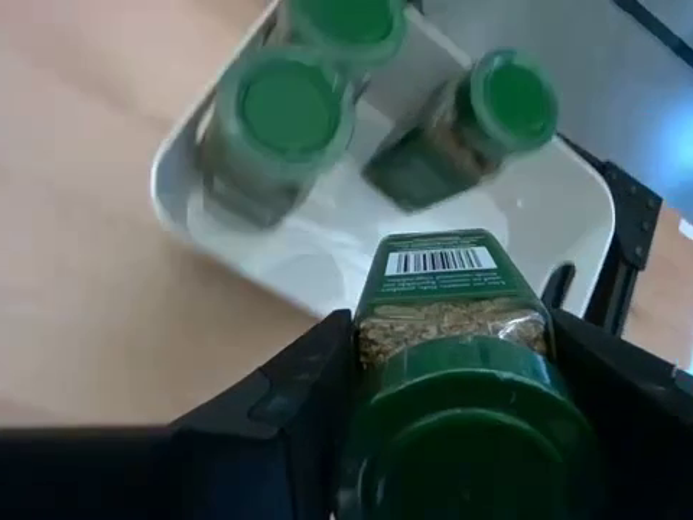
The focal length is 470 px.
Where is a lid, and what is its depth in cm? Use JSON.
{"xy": [469, 432], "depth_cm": 7.1}
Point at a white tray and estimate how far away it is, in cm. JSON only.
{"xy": [543, 207], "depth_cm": 29.2}
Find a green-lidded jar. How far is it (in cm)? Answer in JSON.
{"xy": [490, 117], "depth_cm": 18.7}
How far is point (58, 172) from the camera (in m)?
0.221
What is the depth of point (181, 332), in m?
0.237
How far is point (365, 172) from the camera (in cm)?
28.2
